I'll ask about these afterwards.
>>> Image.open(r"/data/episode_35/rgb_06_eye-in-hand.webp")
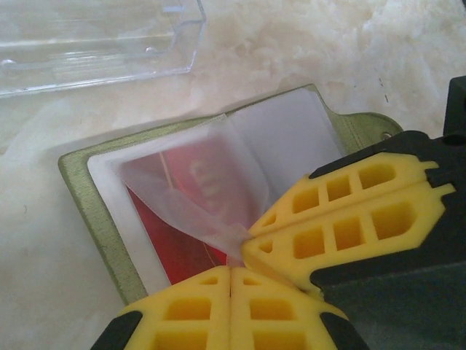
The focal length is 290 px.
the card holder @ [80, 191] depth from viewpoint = 117 mm
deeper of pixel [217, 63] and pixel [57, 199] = pixel [217, 63]
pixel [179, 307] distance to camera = 71 mm
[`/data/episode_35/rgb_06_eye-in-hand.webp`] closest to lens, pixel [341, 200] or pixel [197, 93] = pixel [341, 200]
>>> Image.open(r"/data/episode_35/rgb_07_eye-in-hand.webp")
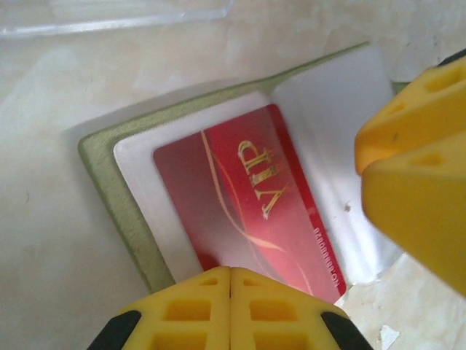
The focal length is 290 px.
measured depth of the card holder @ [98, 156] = 88 mm
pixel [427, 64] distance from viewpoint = 185 mm
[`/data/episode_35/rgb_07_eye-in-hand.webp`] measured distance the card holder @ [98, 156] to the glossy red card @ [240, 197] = 48 mm
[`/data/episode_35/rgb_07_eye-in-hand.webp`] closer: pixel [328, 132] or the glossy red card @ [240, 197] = the glossy red card @ [240, 197]
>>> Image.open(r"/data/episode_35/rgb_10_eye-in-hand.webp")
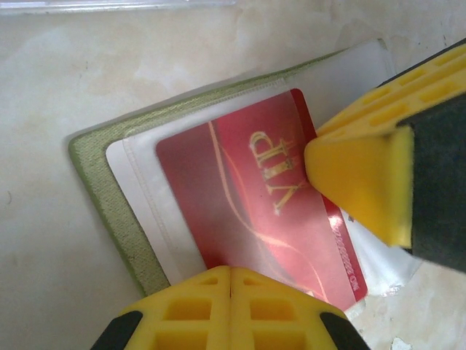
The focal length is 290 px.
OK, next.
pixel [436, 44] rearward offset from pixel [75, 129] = 98 mm
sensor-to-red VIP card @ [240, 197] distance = 96 mm
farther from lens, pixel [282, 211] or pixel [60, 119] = pixel [282, 211]
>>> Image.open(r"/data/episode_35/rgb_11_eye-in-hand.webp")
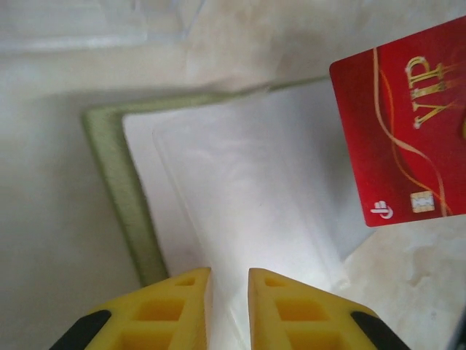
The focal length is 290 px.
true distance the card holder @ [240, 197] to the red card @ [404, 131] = 77 mm
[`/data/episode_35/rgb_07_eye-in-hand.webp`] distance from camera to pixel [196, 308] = 71 mm
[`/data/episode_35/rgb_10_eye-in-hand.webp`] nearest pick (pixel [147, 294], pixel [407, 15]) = pixel [147, 294]
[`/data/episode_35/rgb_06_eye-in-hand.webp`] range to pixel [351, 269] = 67 mm
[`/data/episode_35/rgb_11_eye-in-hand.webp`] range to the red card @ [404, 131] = 124 mm
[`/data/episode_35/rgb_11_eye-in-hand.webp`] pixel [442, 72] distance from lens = 112 mm
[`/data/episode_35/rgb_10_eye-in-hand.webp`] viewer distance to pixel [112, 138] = 86 mm
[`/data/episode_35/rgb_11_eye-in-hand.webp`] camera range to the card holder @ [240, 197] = 128 mm
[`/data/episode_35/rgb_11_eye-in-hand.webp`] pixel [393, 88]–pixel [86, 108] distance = 124 mm
